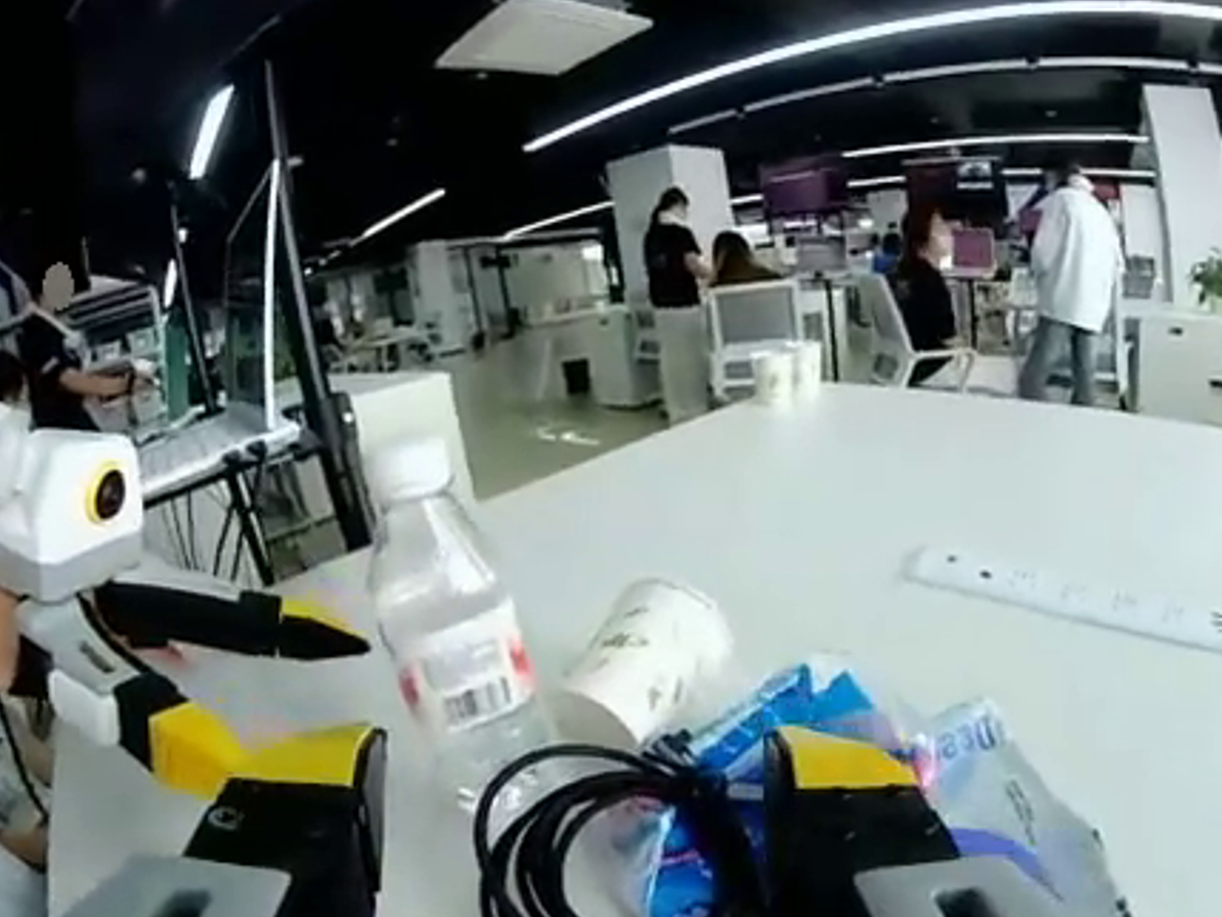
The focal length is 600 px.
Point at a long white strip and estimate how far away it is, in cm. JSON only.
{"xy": [645, 98], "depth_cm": 378.7}
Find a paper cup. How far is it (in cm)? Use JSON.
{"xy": [659, 647], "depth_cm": 27.0}
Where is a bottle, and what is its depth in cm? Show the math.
Position in the image: (451, 630)
Edge pixels: (387, 642), (510, 598)
Size in the image = √((510 − 387)² + (642 − 598)²) = 131 px
True size ≈ 5.0 cm
Distance from the camera = focal length × true size / size in the image = 600 × 5.0 / 131 = 22.9 cm
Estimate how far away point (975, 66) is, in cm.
299.8
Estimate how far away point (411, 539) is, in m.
0.213
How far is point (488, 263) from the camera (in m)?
5.043
